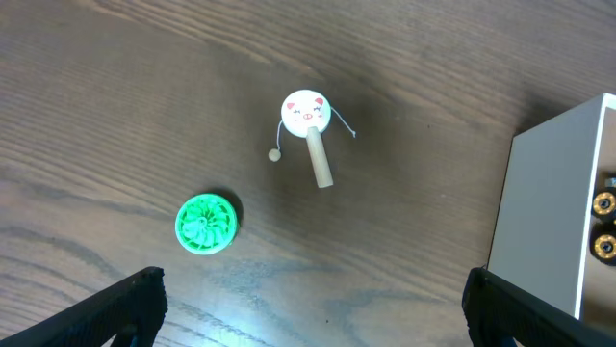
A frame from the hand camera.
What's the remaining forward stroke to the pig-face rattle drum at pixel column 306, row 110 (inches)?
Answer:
Along where the gripper points, the separation between its tips and the pig-face rattle drum at pixel column 306, row 110 is 9.3 inches.
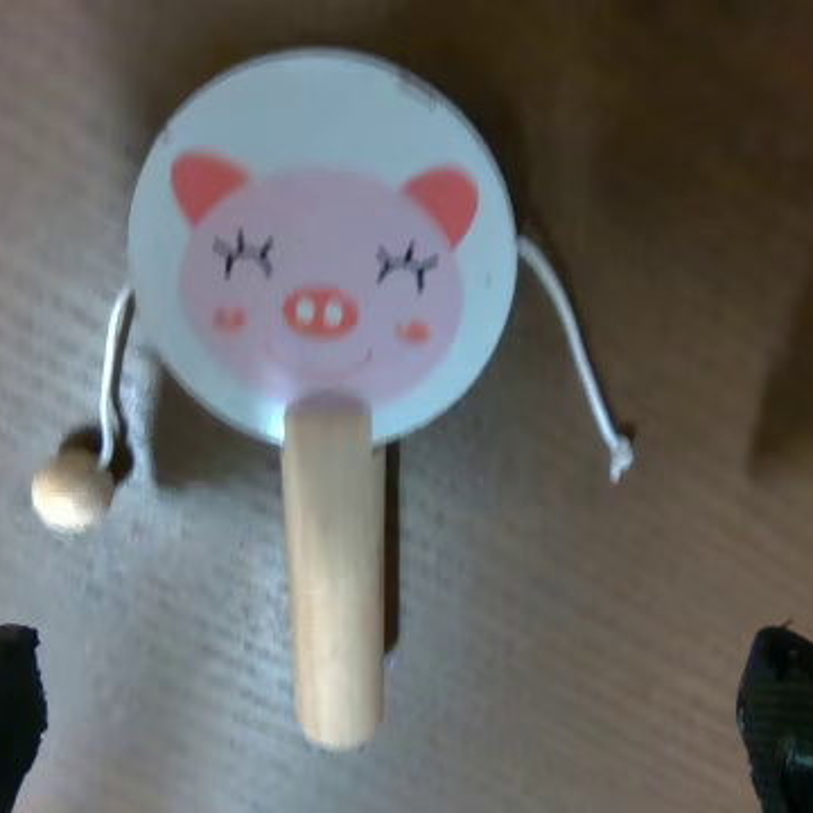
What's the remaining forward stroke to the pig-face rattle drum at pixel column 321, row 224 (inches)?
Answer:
Along where the gripper points, the separation between its tips and the pig-face rattle drum at pixel column 321, row 224 is 0.8 inches.
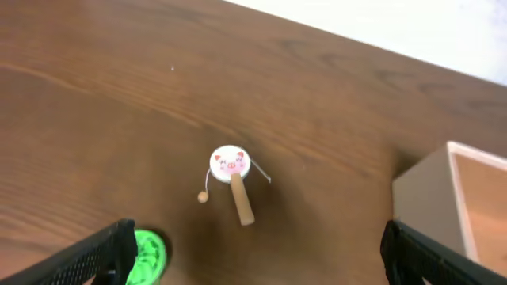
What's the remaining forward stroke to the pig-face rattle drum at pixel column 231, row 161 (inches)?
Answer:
Along where the gripper points, the separation between its tips and the pig-face rattle drum at pixel column 231, row 161 is 8.1 inches.
